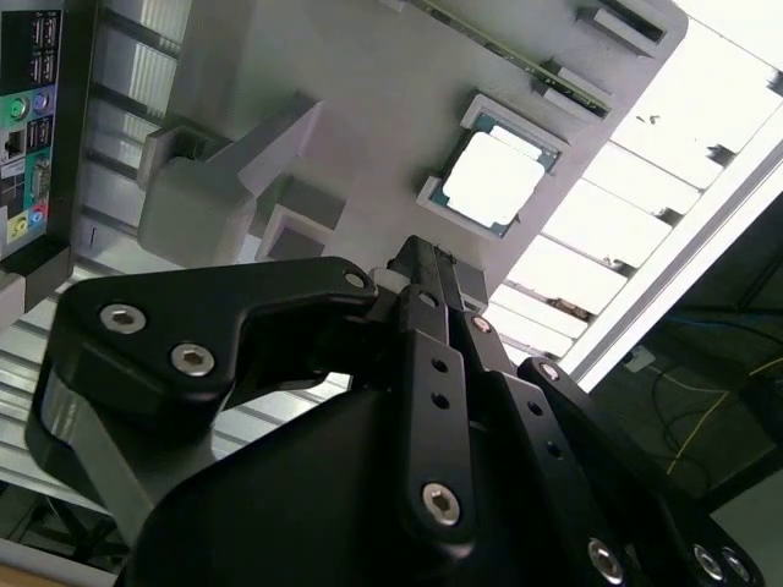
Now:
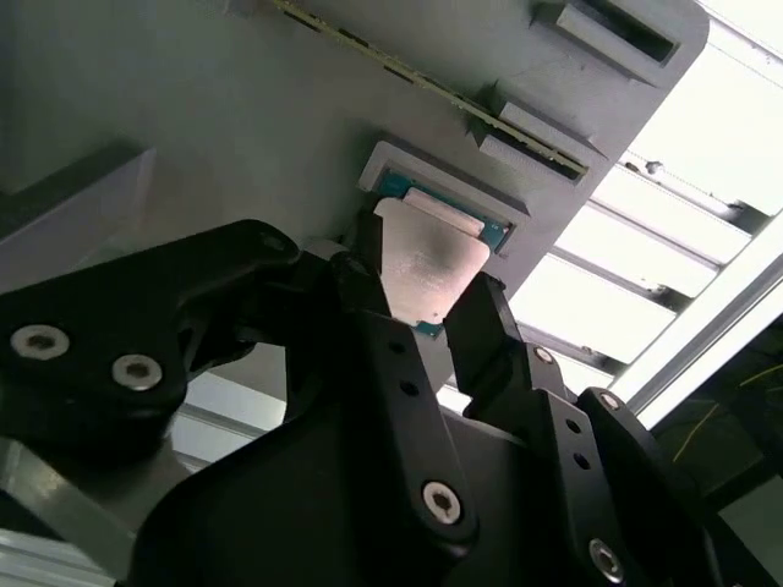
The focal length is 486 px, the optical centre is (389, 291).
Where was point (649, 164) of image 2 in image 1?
[651, 117]
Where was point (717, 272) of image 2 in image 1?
[700, 194]
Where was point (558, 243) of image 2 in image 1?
[587, 174]
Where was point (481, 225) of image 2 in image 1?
[539, 152]
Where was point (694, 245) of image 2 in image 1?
[683, 174]
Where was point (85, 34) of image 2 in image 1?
[292, 25]
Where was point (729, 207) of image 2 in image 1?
[709, 149]
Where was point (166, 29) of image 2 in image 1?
[345, 22]
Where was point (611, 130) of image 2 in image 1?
[626, 89]
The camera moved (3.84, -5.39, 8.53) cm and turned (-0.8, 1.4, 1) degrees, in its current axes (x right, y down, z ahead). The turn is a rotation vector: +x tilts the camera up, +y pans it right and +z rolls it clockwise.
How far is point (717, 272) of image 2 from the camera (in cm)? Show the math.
Same point in image 1: (700, 194)
Lens distortion: small
With the camera's turn undone = (700, 194) rotated by (0.8, -1.4, -1) degrees = (683, 183)
Shift in y = 183 − 272 = -89 px
Pixels from centre = 183 − 291 = -108 px
Depth = (focal length × move down − pixels from centre × move ahead) ÷ shift = (486 × (-5.39) − (-108) × 8.53) ÷ (-89) = (-2619.54 − (-921.24)) ÷ (-89) = -1698.3 ÷ (-89) = 19.1 cm
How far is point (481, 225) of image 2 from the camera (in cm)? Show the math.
Same point in image 1: (539, 152)
Lens distortion: small
With the camera's turn undone = (539, 152) rotated by (0.8, -1.4, -1) degrees = (524, 143)
Shift in y = 143 − 225 = -82 px
Pixels from centre = 143 − 291 = -148 px
Depth = (focal length × move down − pixels from centre × move ahead) ÷ shift = (486 × (-5.39) − (-148) × 8.53) ÷ (-82) = (-2619.54 − (-1262.44)) ÷ (-82) = -1357.1 ÷ (-82) = 16.5 cm
